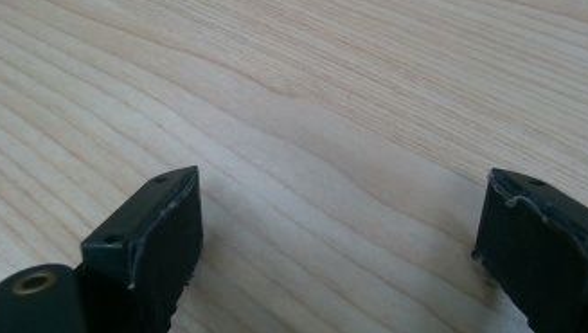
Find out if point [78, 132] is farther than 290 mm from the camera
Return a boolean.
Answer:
False
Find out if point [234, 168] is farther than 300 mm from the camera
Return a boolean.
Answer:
False
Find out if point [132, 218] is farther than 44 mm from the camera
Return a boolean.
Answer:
True
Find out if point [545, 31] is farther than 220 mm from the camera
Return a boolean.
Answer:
False
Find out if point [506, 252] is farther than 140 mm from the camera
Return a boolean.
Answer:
False
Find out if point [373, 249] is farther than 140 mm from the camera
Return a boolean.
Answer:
False
